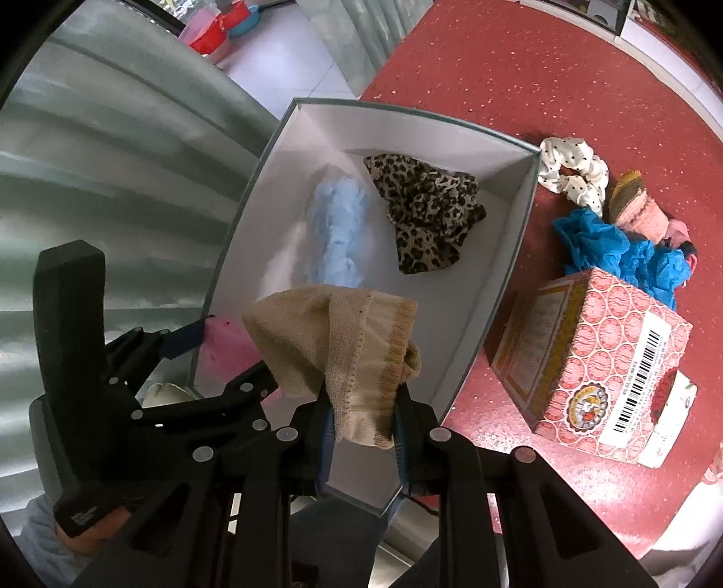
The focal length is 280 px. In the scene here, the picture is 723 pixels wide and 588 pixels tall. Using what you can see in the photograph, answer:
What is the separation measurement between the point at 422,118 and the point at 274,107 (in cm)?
120.7

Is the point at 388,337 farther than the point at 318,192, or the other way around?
the point at 318,192

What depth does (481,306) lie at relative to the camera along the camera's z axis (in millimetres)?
200

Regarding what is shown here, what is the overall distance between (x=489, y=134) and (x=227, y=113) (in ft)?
1.800

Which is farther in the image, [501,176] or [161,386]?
[161,386]

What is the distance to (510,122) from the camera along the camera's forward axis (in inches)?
8.54

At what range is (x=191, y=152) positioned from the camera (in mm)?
419

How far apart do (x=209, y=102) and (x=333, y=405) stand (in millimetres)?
598

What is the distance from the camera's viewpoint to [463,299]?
235mm

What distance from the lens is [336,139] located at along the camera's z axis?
0.792ft

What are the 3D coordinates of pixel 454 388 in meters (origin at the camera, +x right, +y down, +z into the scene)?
(0.054, 0.047, 0.156)

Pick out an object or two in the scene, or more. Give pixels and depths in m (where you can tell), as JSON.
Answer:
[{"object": "red table", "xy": [542, 68]}, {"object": "spotted white scrunchie", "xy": [571, 174]}, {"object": "beige sock", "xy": [343, 343], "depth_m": 0.100}, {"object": "patterned carton", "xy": [601, 362], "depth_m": 0.082}]

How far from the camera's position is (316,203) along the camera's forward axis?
0.240 metres

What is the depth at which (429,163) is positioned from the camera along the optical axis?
22.6cm

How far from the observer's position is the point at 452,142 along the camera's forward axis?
17.4 cm

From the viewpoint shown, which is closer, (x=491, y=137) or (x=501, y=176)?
(x=491, y=137)

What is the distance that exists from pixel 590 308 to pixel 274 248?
25.7 centimetres

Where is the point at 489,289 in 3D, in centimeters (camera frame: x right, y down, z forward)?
(9.1, -1.5, 18.9)
